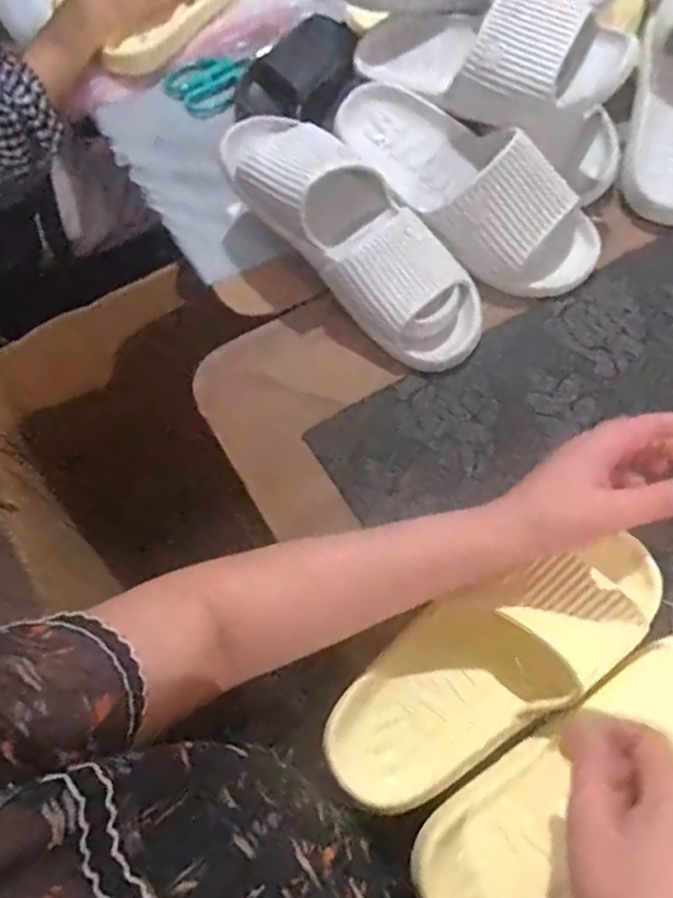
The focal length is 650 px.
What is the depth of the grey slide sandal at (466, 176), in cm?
59.1
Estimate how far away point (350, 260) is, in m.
0.53
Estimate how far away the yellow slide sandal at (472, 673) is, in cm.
43.2
